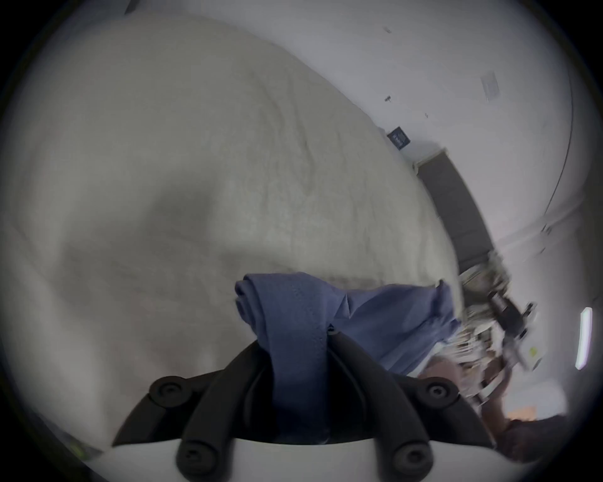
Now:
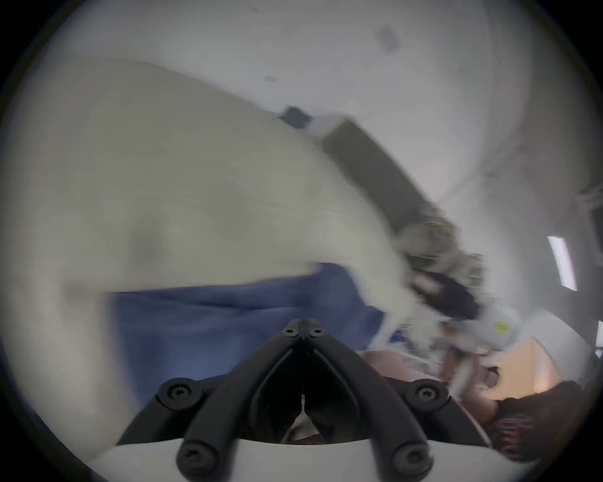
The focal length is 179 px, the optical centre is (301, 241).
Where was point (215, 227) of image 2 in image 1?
[386, 239]
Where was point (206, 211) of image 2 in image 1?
[380, 223]
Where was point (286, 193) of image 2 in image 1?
[409, 218]
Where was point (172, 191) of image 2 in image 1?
[359, 197]
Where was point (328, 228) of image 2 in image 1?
[429, 255]
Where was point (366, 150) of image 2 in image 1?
[453, 185]
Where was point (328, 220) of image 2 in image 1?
[429, 248]
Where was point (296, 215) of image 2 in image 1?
[415, 239]
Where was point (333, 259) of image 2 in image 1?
[431, 282]
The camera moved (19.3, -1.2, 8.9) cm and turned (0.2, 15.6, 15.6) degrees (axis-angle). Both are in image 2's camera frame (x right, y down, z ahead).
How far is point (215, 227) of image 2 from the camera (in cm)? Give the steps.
Same point in image 1: (386, 239)
Lens distortion: too large to triangulate
Depth by eye ≈ 24.9 cm
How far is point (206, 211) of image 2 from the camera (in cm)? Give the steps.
Same point in image 1: (380, 223)
Lens distortion: too large to triangulate
Depth by eye ≈ 25.3 cm
